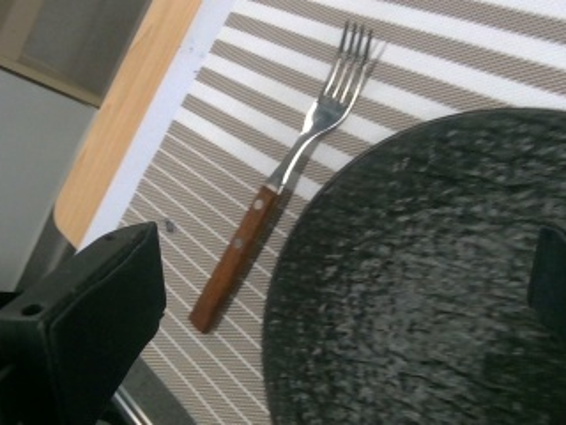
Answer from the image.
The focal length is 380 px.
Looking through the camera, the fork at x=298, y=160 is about 232 millimeters away.
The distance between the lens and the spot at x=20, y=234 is 1238 millimeters.
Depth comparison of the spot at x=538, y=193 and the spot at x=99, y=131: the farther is the spot at x=99, y=131.
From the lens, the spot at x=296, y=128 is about 238 millimeters away.
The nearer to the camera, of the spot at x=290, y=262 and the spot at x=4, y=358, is the spot at x=4, y=358.
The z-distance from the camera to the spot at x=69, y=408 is 63 millimeters.
